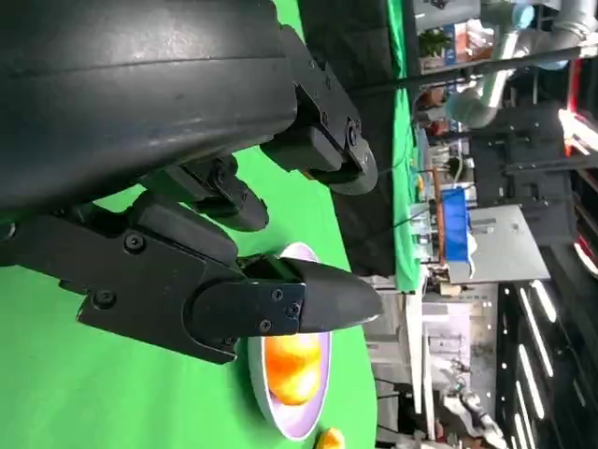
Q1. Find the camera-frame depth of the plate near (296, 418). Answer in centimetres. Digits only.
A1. 37.5

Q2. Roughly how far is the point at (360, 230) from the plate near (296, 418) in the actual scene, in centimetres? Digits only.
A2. 81.4

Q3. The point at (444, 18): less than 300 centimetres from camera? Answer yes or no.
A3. Yes

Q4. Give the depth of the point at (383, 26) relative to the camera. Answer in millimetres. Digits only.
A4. 839

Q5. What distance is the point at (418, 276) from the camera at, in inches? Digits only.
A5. 48.0

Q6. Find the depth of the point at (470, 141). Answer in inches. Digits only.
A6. 95.0

